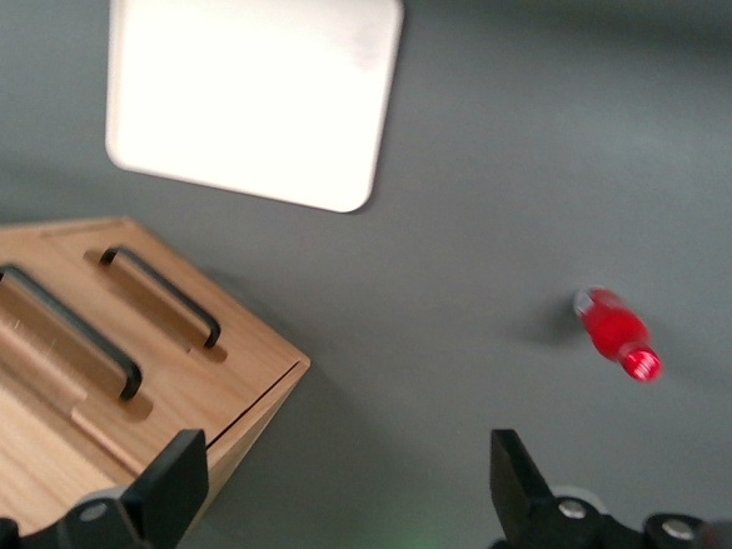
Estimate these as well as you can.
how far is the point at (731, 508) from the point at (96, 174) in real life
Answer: Around 37.9 inches.
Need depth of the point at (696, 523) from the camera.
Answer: Somewhere near 3.6 inches.
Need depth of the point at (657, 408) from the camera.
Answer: That's 23.4 inches.
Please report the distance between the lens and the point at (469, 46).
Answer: I'd estimate 21.8 inches.
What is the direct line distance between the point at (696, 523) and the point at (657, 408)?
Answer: My estimate is 23.6 inches.
